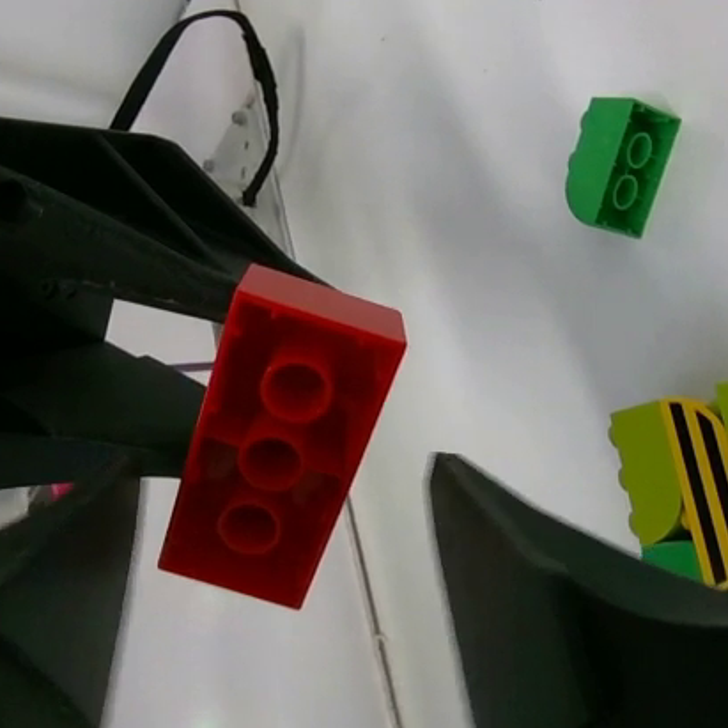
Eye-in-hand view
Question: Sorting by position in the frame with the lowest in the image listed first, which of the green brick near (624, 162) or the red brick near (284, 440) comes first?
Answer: the red brick

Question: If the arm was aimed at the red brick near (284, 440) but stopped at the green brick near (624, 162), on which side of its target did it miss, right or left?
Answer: right

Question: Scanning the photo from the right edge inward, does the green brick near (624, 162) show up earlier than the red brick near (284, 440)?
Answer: yes

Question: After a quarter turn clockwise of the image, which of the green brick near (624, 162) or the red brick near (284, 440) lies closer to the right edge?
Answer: the green brick

